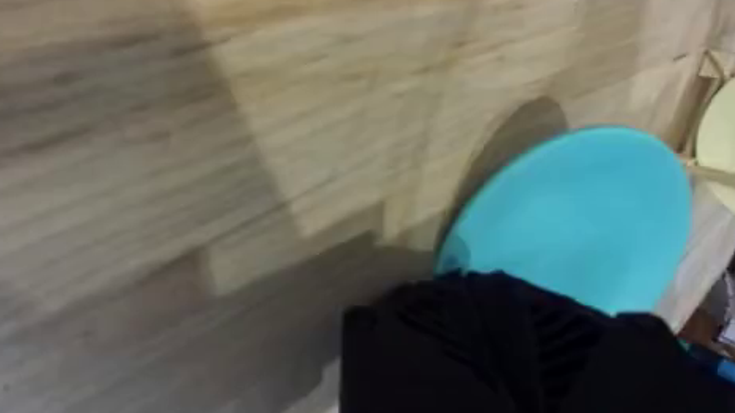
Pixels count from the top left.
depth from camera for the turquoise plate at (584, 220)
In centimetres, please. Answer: 20.9
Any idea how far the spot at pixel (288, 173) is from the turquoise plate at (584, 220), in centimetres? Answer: 12.1
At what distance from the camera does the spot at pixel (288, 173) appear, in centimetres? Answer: 13.4
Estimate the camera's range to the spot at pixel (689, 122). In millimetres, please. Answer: 410
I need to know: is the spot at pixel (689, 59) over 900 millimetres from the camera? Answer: no
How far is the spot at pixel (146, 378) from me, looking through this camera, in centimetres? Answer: 12.1
